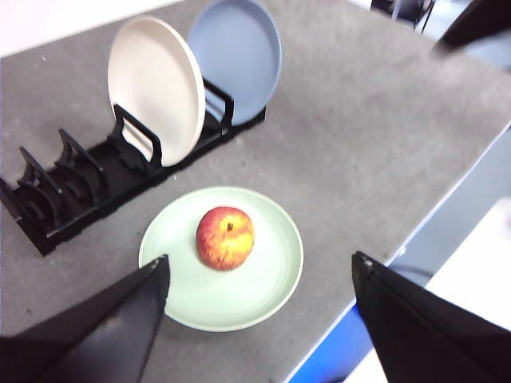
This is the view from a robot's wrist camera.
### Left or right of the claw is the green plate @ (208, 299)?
Left, no doubt.

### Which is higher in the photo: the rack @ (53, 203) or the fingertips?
In the photo, the rack @ (53, 203) appears higher than the fingertips.

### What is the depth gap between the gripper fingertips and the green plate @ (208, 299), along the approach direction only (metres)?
0.243 metres in the pointing direction.

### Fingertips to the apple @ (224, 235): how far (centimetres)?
Roughly 28.7 centimetres.

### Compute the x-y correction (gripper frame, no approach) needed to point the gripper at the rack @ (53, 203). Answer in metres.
You'd move 0.271 metres to the left and 0.109 metres down.

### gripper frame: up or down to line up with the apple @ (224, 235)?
It's down.

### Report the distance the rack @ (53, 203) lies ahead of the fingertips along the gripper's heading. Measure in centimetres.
32.7 centimetres in the pointing direction.

